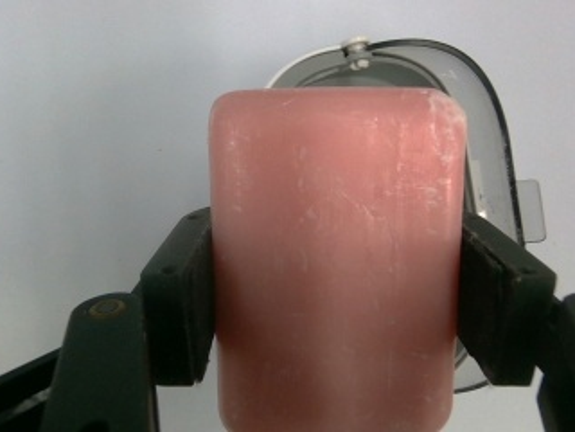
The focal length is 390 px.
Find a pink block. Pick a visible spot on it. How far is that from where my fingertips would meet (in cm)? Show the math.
Where the fingertips would meet: pixel (328, 238), depth ≈ 11.2 cm
Pink block: pixel (338, 159), depth ≈ 7.4 cm
Ahead = object depth − fingertip depth = 7.4 − 11.2 = -3.8 cm
Right of the fingertips ≈ -0.1 cm
Down from the fingertips ≈ -1.7 cm
Total distance = √(ahead² + right² + down²) = √((-3.8)² + (-0.1)² + (-1.7)²) = 4.2 cm
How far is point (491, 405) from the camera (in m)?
0.194
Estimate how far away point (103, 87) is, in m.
0.167
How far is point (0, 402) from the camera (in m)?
0.061
